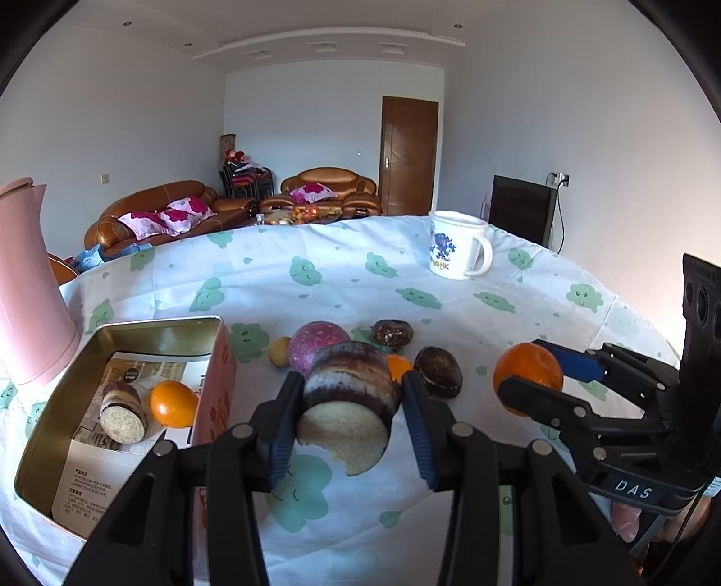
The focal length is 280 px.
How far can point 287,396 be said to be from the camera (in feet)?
0.316

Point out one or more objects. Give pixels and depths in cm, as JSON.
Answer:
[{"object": "cut sweet potato", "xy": [349, 397], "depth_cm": 9.4}, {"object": "open tin", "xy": [212, 356], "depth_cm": 17.1}]

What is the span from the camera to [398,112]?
3441 millimetres

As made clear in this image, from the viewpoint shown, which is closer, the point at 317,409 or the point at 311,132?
the point at 317,409

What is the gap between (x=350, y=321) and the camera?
0.989 ft

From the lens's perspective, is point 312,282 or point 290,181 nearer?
point 312,282

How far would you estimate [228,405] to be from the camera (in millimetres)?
183

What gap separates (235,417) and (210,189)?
3.958 m

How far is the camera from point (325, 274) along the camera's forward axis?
40.8 cm

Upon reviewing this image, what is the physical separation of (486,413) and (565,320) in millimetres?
245

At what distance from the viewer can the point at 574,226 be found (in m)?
1.096

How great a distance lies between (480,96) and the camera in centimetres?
211.3

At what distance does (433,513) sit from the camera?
123 mm

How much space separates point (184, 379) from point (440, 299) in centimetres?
31.7

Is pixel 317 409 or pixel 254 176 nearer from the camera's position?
pixel 317 409

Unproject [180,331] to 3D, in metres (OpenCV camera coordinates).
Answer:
(-0.155, 0.020, 0.212)

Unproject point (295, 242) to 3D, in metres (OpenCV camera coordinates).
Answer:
(-0.090, -0.103, 0.416)

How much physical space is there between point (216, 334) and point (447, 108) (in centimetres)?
452.6
